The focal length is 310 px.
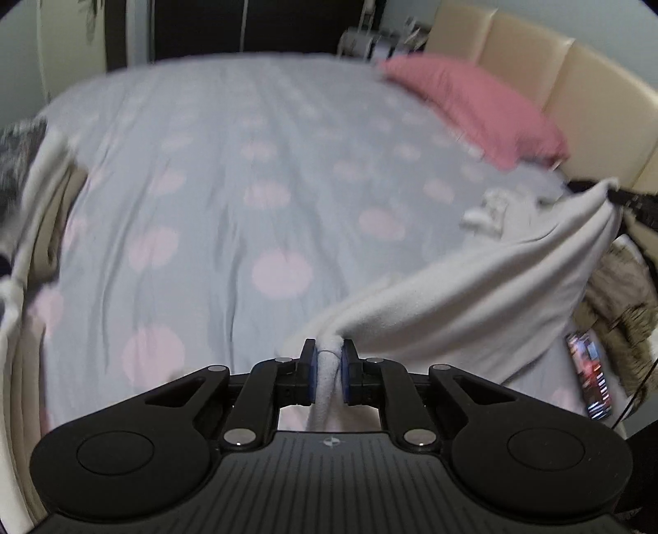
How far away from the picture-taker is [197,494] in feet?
0.136

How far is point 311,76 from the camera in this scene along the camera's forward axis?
97.1 cm

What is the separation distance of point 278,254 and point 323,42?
7.581 ft

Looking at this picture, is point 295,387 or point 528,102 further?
point 528,102

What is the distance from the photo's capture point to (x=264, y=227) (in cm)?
41.5

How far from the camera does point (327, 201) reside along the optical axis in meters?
0.480

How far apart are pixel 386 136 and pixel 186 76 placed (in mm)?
753

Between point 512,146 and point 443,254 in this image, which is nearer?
point 443,254

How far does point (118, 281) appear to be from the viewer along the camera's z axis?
1.017 feet

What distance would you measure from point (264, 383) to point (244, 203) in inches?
15.55

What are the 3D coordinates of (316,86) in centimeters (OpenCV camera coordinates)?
(-5.0, -62.8, 88.2)

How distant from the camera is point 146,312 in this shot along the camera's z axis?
0.975 feet

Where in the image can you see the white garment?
[473, 296]

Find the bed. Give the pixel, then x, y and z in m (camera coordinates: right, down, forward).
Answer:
(247, 164), at (-0.149, -0.198, 0.510)

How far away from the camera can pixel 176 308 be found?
31.0 centimetres

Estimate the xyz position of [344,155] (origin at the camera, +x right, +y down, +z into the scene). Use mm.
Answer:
(28, -247, 595)

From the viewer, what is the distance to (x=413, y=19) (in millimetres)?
1511

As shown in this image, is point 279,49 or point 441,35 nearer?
point 441,35

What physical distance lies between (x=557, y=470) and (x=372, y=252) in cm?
39.2
